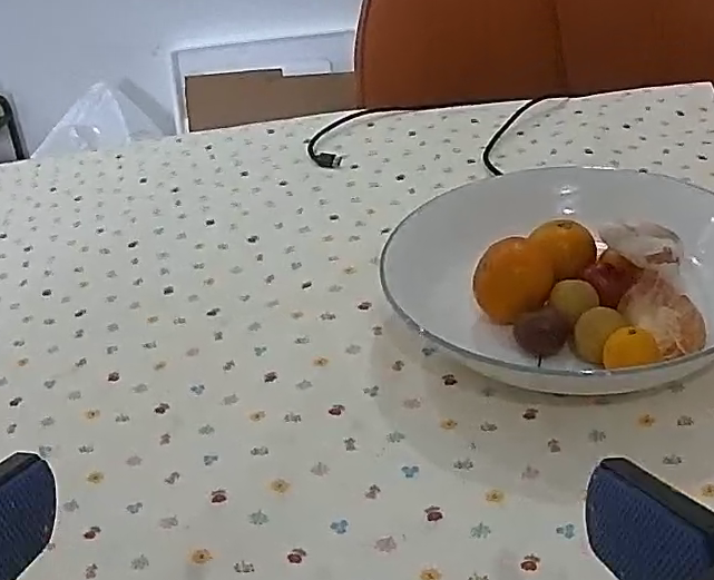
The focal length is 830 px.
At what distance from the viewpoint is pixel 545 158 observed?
60.4 centimetres

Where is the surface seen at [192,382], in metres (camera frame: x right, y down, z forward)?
(-0.085, 0.048, 0.424)

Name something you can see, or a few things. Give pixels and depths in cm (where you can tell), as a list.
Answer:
- black cable (326, 161)
- plastic-wrapped fruit (662, 308): 38.1 cm
- orange chair (567, 8): 86.0 cm

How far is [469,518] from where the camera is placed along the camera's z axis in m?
0.322

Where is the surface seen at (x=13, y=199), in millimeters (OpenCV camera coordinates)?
(-300, -78, 684)

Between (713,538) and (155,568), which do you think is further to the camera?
(155,568)

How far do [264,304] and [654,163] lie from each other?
12.21 inches

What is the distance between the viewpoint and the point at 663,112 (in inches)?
26.05

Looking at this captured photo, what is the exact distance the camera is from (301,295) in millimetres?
482

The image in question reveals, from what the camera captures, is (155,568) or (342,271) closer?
(155,568)

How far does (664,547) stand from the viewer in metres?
0.104

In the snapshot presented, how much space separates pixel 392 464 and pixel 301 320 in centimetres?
12.8

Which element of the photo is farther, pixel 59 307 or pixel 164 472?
pixel 59 307

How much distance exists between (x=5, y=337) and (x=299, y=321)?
0.188 m

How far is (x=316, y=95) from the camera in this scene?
1.874 metres

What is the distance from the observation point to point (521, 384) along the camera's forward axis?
35.8 cm

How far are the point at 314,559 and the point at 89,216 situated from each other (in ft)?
1.311

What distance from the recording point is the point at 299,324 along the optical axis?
456 millimetres
